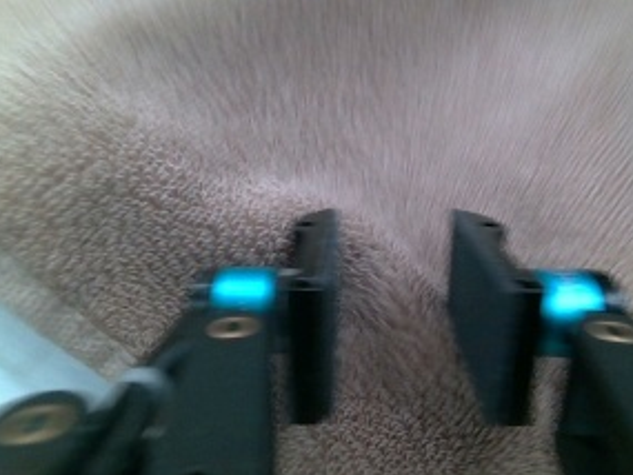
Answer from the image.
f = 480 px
**Question:** Between the point at column 403, row 422 and the towel seen at column 431, row 96, what's the distance? Roughly is fine.
**Answer:** 10 cm

**Question:** In three-dimensional space, how far apart are the point at column 305, row 207 and the point at column 34, row 16? Roughly is fine.
**Answer:** 12 cm

**Question:** How far back is the towel seen at column 431, row 96 relative to the point at column 143, row 347, as seen by the camera? Roughly is fine.
**Answer:** 3 cm

**Question:** Work out how far the point at column 305, row 207 is from the camera's viewpoint. Roughly is fine.
**Answer:** 13 cm

**Question:** Which one is more distant from the lens: the point at column 34, row 16 or the point at column 509, row 227?
**Answer:** the point at column 34, row 16

**Question:** The point at column 449, row 1 and the point at column 403, row 422: which is further from the camera?
**Answer:** the point at column 449, row 1

